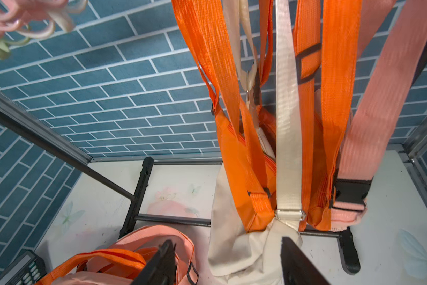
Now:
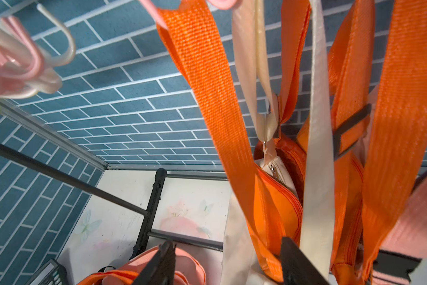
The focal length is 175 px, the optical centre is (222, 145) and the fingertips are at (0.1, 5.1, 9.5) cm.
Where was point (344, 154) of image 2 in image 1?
[305, 83]
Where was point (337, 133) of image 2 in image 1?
[298, 57]
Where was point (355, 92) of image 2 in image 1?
[310, 27]
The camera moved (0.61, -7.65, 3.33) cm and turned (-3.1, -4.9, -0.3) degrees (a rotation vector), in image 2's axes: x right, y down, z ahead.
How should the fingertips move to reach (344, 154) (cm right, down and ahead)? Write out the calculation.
Same point in image 1: (305, 83)
Lens distortion: small, but non-square pixels can throw off triangulation
Depth by eye ≈ 13.9 cm
Right of the camera = (x - centre x) · depth / focal length = (344 - 222) · 13.9 / 175 = 9.7 cm
Down from the camera = (y - centre y) · depth / focal length = (154 - 145) · 13.9 / 175 = 0.7 cm
Offset = (right, down, depth) - fingertips = (9.7, 0.7, 13.9) - (0.1, 5.1, 9.5) = (9.6, -4.4, 4.4) cm
Between the fingers? no
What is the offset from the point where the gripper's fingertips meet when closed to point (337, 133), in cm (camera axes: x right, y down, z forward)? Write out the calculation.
Same point in image 1: (298, 57)
Lens distortion: small, but non-square pixels can throw off triangulation
Depth by eye ≈ 12.1 cm
Right of the camera = (x - centre x) · depth / focal length = (337 - 222) · 12.1 / 175 = 8.0 cm
Down from the camera = (y - centre y) · depth / focal length = (133 - 145) · 12.1 / 175 = -0.8 cm
Offset = (right, down, depth) - fingertips = (8.0, -0.8, 12.1) - (0.1, 5.1, 9.5) = (7.9, -5.9, 2.6) cm
Between the fingers? no
